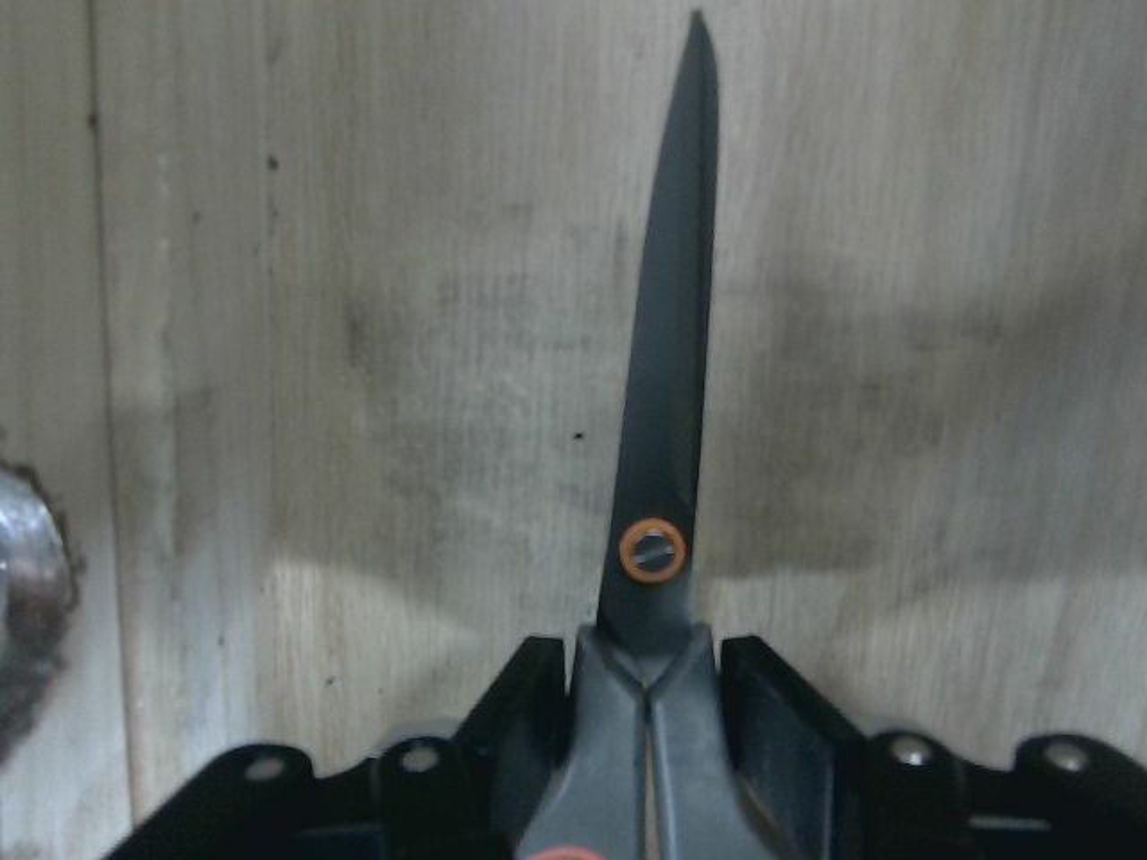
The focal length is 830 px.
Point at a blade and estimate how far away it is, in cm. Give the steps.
Position in the image: (642, 617)
Edge pixels: (641, 674), (676, 80)
Apparent size = √((676 - 641)² + (674 - 80)²) = 595 px
Actual size ≈ 10.3 cm
Distance = focal length × actual size / apparent size = 830 × 10.3 / 595 = 14.4 cm
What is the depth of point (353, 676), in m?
0.168
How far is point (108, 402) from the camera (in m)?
0.119
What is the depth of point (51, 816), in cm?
11.4
